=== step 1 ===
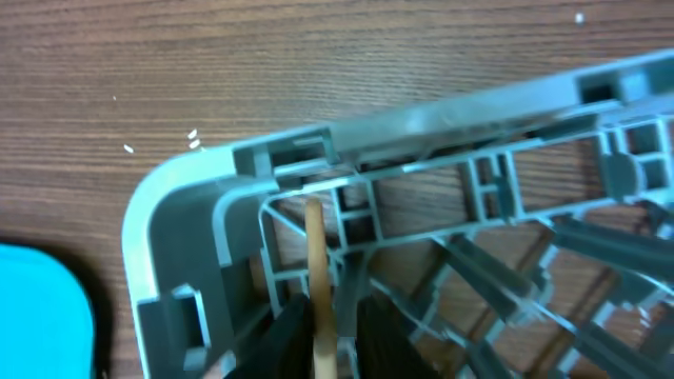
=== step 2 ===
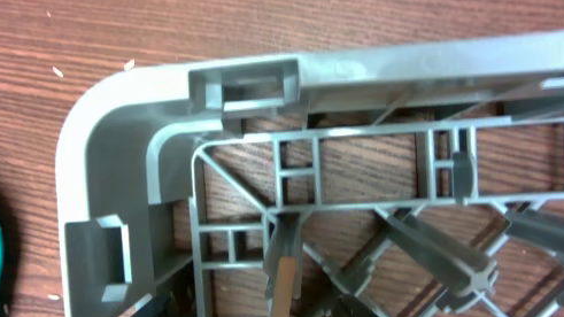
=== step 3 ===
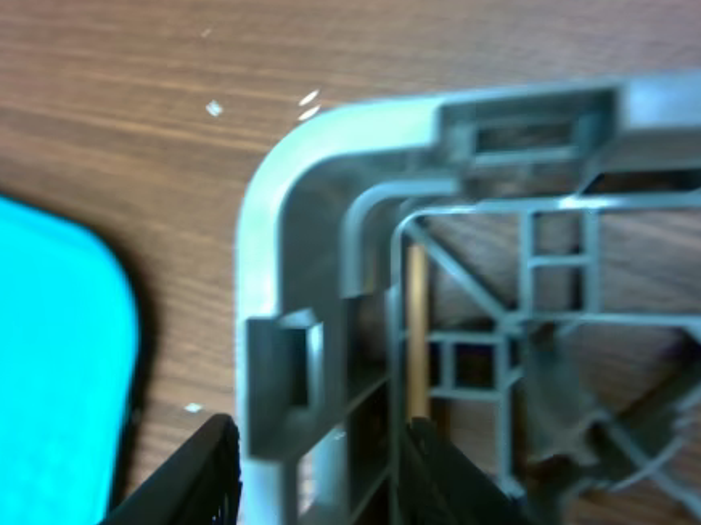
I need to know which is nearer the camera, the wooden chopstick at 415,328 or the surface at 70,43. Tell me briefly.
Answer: Looks like the wooden chopstick at 415,328.
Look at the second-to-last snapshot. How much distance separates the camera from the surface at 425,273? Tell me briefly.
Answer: Maybe 0.19m.
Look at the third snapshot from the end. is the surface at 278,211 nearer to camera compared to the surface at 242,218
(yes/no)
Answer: No
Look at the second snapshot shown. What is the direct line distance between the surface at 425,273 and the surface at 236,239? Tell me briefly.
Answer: Around 0.10m, point to point.
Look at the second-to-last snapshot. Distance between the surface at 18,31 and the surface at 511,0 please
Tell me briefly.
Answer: They're about 0.27m apart.
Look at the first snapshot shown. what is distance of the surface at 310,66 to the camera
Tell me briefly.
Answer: I'd say 0.20m.
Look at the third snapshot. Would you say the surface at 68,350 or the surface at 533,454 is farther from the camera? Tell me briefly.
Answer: The surface at 68,350 lies farther out.
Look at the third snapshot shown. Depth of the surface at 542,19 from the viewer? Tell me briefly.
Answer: It's 0.18m away.
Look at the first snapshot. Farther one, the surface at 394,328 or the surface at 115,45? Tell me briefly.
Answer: The surface at 115,45 is more distant.
